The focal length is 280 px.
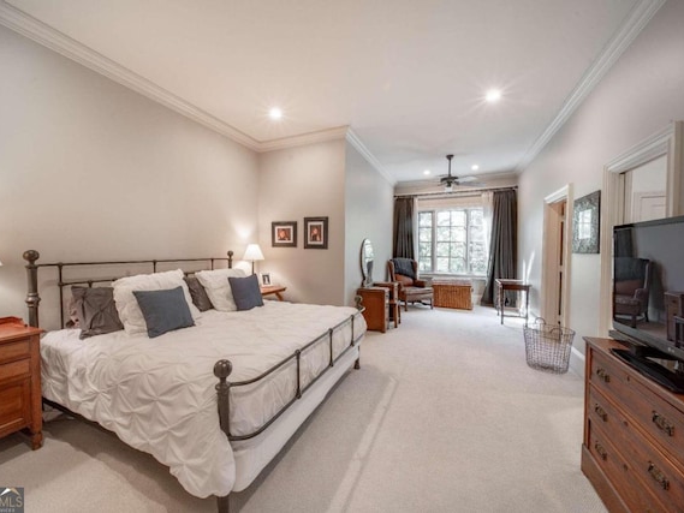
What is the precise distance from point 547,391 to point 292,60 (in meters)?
4.05

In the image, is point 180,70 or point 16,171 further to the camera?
point 180,70

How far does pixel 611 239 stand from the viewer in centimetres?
273

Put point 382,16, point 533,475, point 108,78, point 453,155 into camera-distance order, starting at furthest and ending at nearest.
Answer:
point 453,155, point 108,78, point 382,16, point 533,475

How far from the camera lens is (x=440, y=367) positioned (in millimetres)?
3401

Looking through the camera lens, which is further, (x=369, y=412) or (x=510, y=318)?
(x=510, y=318)

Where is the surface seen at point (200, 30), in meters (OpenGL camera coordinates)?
(-1.16, 1.84, -2.26)

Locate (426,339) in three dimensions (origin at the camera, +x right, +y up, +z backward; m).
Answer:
(1.28, -1.28, -4.40)

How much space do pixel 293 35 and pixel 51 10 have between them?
5.90ft

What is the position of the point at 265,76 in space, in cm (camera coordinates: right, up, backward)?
(-80, 185, -287)

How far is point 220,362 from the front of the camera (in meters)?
1.31

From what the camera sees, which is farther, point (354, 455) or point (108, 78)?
point (108, 78)

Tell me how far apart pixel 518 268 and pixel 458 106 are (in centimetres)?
431

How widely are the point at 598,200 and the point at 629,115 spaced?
2.57 feet

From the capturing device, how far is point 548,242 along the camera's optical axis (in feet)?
14.9

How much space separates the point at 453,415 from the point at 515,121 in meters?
3.90

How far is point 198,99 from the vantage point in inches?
128

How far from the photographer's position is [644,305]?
5.30 ft

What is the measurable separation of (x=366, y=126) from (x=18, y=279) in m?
4.08

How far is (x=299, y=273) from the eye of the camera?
14.9 feet

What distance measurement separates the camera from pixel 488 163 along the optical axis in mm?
6053

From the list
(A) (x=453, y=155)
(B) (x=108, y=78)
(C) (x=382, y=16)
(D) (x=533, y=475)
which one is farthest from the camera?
(A) (x=453, y=155)

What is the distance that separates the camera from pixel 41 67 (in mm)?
2219
